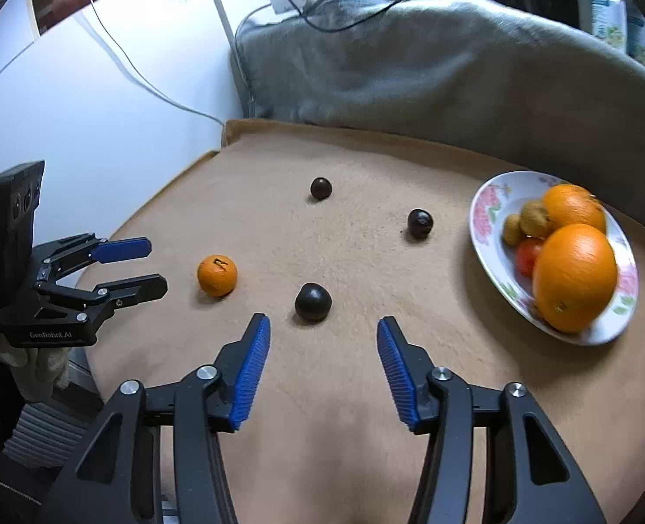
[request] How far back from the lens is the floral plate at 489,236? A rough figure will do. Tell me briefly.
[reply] From where the picture was taken, the floral plate at 489,236 is about 18 centimeters away.
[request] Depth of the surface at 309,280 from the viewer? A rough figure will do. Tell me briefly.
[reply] The surface at 309,280 lies at roughly 22 centimeters from the camera.
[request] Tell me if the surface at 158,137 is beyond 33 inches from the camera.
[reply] No.
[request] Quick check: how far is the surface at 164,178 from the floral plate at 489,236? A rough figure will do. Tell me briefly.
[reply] Going straight from the surface at 164,178 to the floral plate at 489,236 covers 47 centimeters.
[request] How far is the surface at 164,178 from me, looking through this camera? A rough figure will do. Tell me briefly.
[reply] The estimated depth of the surface at 164,178 from the camera is 39 centimeters.
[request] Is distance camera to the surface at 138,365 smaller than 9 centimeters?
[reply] No.
